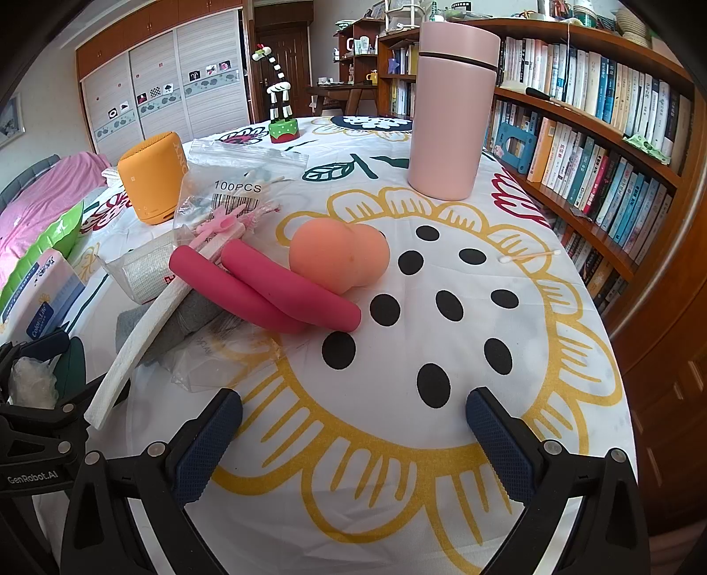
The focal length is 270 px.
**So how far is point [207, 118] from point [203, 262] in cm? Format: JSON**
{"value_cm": 368.5}

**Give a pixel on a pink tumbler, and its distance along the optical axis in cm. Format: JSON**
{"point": [450, 110], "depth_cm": 15.5}

